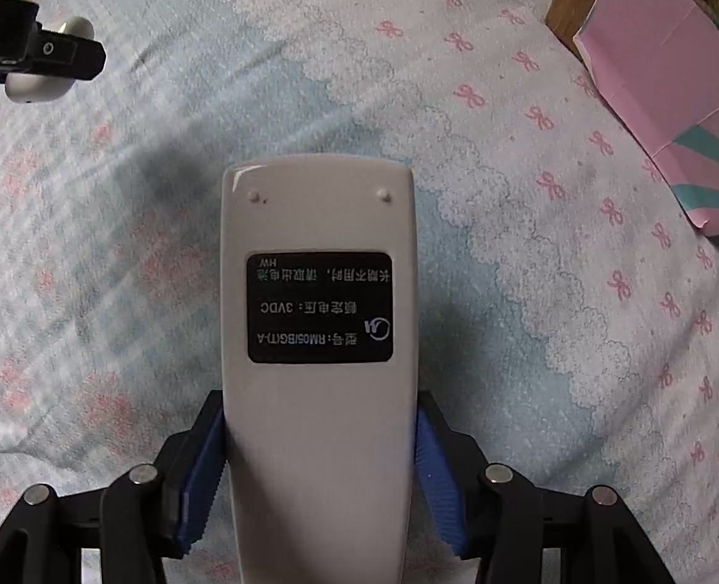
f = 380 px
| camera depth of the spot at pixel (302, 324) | 9.8 centimetres |
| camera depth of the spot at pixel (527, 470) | 15.2 centimetres |
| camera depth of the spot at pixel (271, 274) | 9.8 centimetres |
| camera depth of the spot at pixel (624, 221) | 16.2 centimetres |
